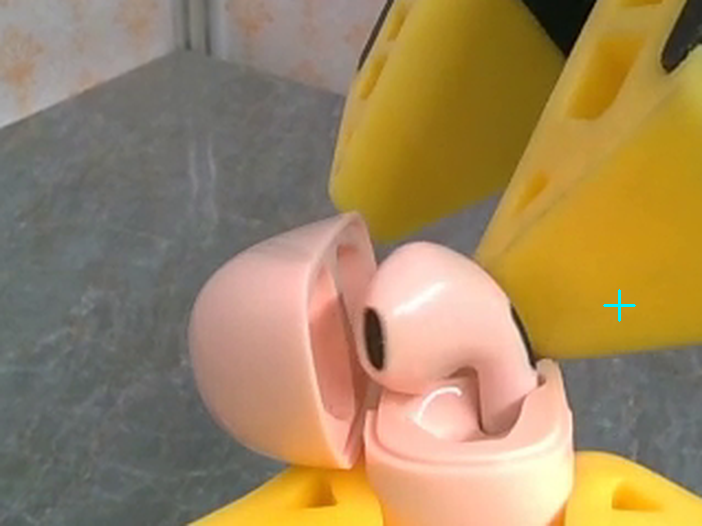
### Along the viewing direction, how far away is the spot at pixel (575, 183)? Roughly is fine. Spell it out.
Eight centimetres

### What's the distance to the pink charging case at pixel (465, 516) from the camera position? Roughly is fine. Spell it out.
Eight centimetres

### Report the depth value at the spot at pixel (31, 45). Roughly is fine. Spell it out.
Seventy-five centimetres

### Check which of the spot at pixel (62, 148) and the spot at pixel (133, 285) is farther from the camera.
The spot at pixel (62, 148)

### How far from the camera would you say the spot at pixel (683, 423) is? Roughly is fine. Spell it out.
Forty-seven centimetres

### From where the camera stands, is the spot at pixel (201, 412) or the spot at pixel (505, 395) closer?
The spot at pixel (505, 395)

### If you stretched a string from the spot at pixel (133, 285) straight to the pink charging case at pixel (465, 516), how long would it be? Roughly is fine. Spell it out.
Fifty centimetres

